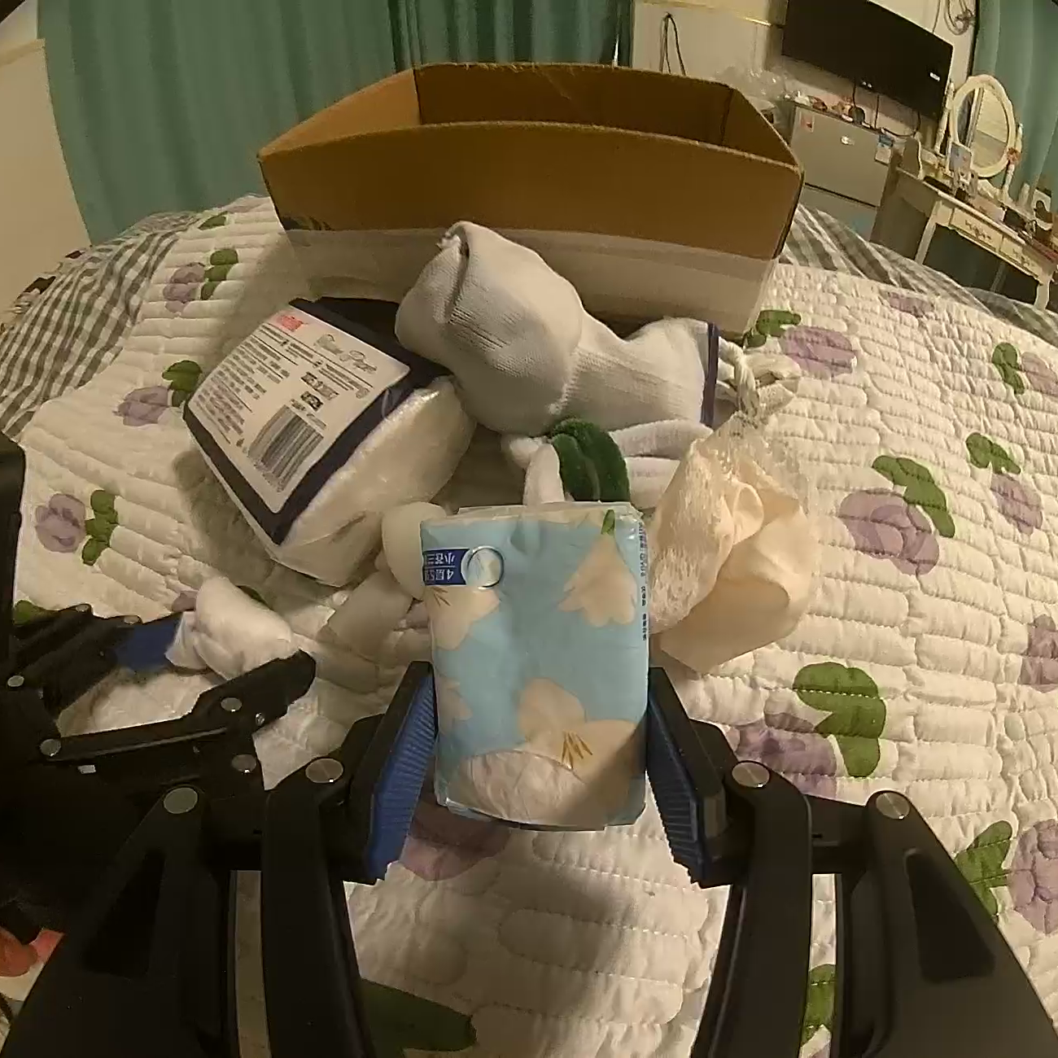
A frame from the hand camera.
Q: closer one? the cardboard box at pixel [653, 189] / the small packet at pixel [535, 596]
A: small packet
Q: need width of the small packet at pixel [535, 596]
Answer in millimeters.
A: 46
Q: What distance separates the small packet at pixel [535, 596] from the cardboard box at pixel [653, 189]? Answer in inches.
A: 5.7
